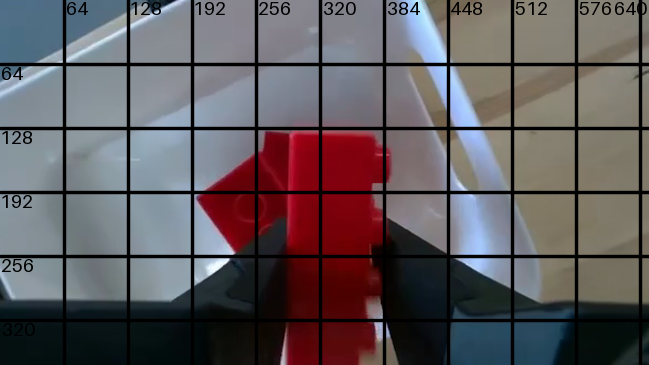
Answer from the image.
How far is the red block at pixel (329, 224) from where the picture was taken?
8.2 cm
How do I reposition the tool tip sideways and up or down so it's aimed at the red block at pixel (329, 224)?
0.4 cm to the left; 1.6 cm up
